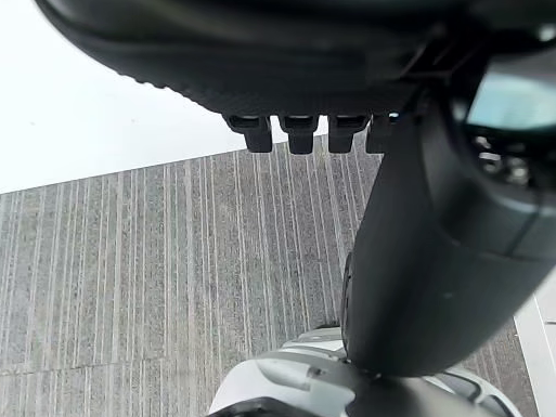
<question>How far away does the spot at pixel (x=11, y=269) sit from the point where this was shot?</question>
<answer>About 76.7 centimetres</answer>
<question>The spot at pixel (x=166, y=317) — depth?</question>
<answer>About 66.4 centimetres</answer>
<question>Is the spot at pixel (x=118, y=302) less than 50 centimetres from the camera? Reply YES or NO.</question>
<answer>NO</answer>
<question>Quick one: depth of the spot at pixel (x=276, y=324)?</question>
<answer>About 61.2 centimetres</answer>
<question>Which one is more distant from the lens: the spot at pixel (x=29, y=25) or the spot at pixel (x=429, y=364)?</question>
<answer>The spot at pixel (x=29, y=25)</answer>
